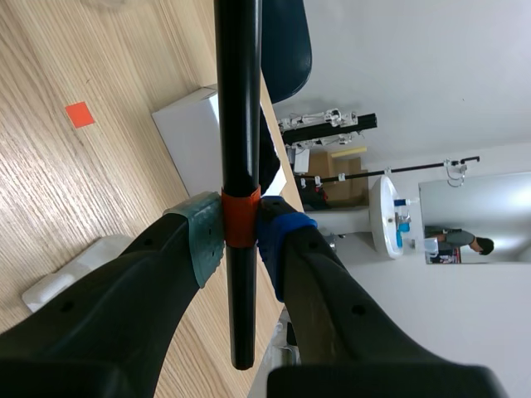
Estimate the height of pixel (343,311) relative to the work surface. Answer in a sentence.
Its height is 0.243 meters.
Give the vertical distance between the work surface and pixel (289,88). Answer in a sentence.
Its height is 0.027 meters.
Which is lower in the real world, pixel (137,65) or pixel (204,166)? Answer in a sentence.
It's pixel (137,65).
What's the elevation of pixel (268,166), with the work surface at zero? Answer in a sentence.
Its height is 0.087 meters.
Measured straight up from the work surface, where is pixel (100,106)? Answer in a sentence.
Its height is 0.000 meters.
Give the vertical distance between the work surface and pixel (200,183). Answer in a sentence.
It's 0.026 meters up.
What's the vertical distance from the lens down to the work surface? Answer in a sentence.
The camera is at 0.261 meters.
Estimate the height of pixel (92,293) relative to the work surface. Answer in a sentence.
Its height is 0.198 meters.
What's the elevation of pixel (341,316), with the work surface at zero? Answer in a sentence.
It's 0.243 meters up.
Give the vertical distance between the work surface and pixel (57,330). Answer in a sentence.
It's 0.201 meters up.
